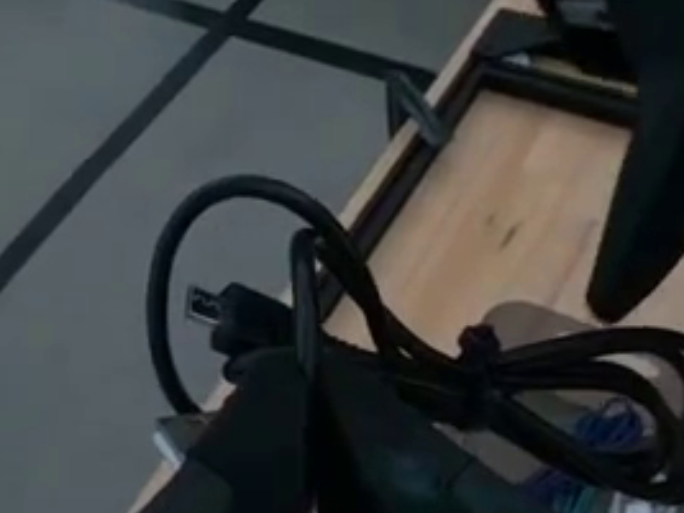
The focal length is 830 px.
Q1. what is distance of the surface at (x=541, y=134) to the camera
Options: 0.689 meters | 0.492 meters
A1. 0.689 meters

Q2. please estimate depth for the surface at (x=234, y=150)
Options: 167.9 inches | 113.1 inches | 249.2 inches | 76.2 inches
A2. 76.2 inches

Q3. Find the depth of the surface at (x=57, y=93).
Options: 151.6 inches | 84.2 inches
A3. 84.2 inches

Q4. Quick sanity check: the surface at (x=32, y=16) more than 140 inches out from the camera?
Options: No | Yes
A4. No

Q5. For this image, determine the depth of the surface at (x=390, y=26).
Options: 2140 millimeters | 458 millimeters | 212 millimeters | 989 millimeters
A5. 2140 millimeters

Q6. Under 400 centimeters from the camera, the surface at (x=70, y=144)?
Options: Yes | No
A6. Yes

